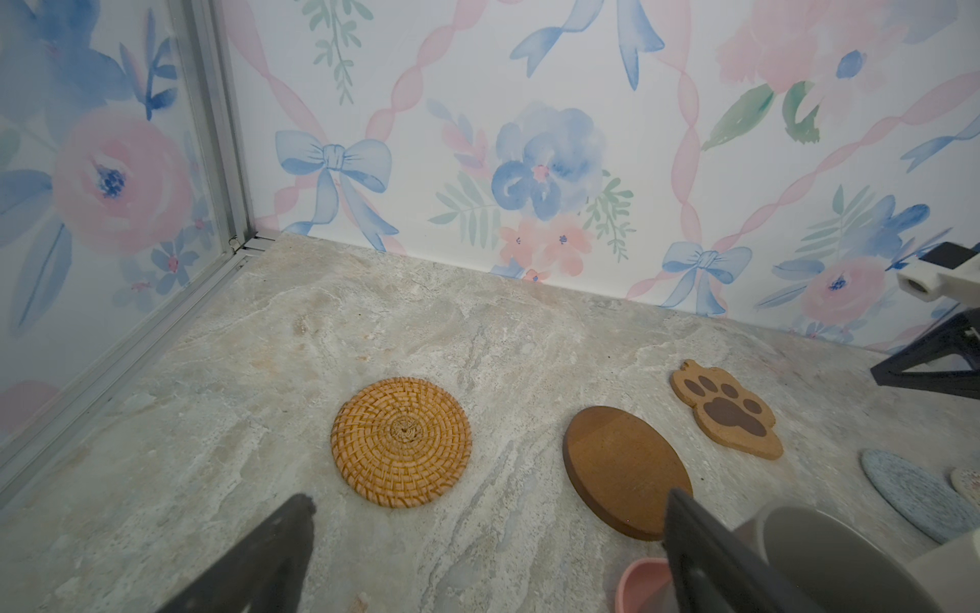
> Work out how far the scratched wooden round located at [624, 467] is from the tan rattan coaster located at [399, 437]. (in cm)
18.6
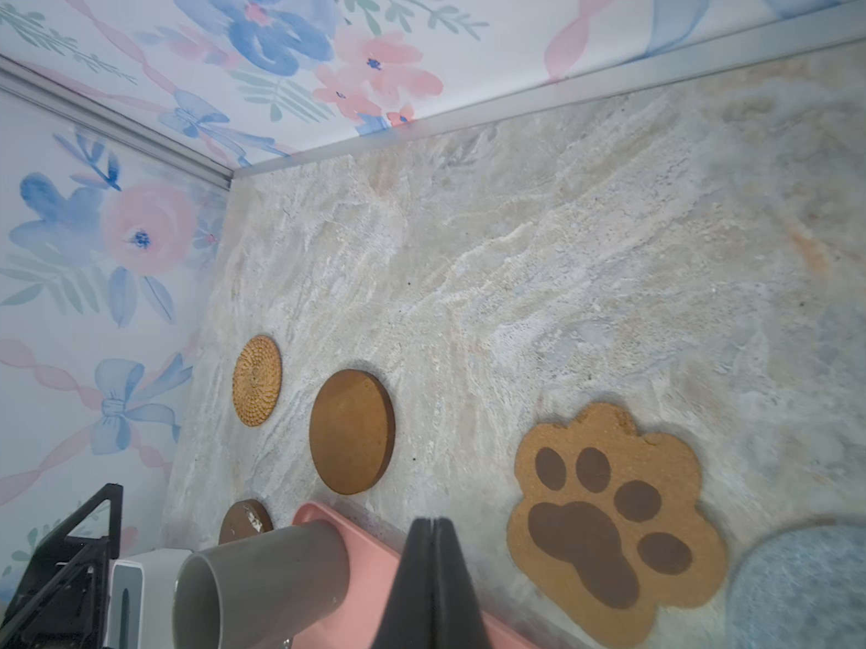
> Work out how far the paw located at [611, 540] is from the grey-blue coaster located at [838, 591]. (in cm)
9.2
